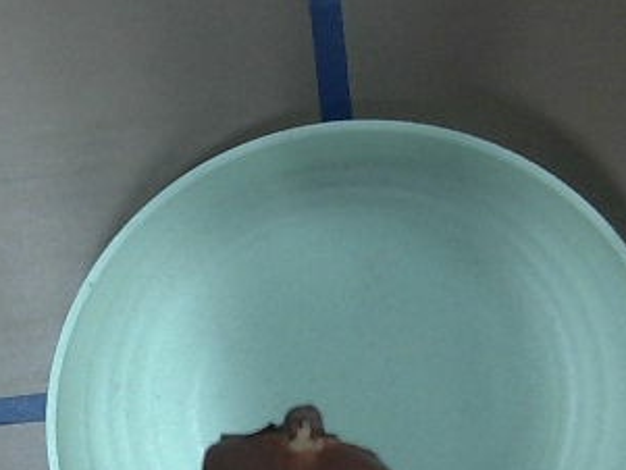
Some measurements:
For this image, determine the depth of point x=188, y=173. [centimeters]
Around 28.2 cm.

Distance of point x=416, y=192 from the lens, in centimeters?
Approximately 30.6 cm.

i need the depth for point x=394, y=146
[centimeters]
About 29.1 cm from the camera.

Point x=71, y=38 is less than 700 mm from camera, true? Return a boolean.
true

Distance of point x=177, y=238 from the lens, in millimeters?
Somewhere near 298 mm.

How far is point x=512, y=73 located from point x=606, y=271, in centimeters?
Just about 6.7 cm.

